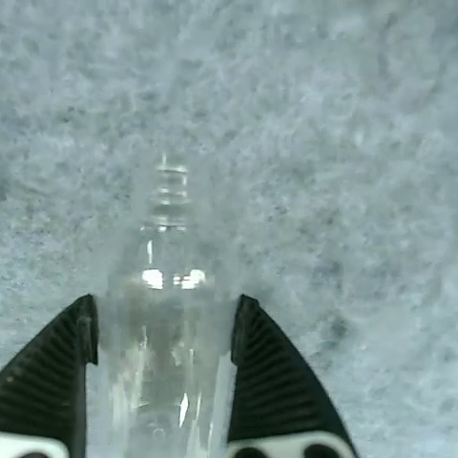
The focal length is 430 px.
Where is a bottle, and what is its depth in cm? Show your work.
Location: (170, 253)
Endpoints: (98, 305), (236, 307)
Apparent size = sqrt((236 - 98)^2 + (307 - 305)^2) = 138 px
True size: about 4.0 cm
Distance = focal length * true size / apparent size = 430 * 4.0 / 138 = 12.5 cm
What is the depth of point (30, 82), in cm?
9.1
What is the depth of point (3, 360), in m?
0.14
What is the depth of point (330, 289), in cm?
13.1
